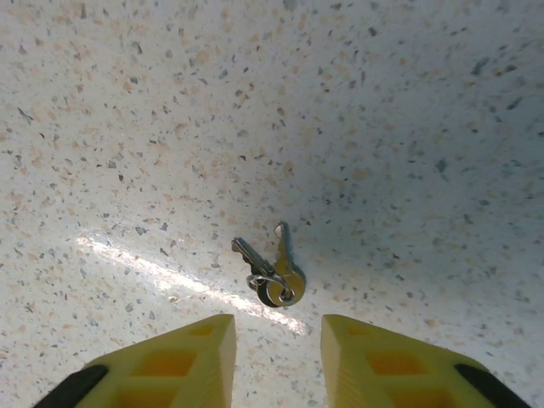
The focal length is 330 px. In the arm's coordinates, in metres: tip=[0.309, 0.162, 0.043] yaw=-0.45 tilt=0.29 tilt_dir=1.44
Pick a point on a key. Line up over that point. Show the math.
Key: pixel (282, 259)
Spot straight below the gripper: (285, 285)
Error right in the picture ≈ -0.001 m
Error up in the picture ≈ 0.009 m
Picture right, in the arm's axes = (cos(yaw), sin(yaw)) = (cos(-0.45), sin(-0.45)) = (0.900, -0.435)
Picture up, in the arm's axes = (-sin(yaw), cos(yaw)) = (0.435, 0.900)
Move = error right * picture right + error up * picture up = -0.001 * (0.900, -0.435) + 0.009 * (0.435, 0.900) = (0.003, 0.009) m
Target = tip + move = (0.309, 0.162) + (0.003, 0.009) = (0.312, 0.171) m
Length of the move = sqrt(0.003^2 + 0.009^2) = 0.009 m
Lined up already (within 0.02 m)? 0.009 < 0.02, so yes
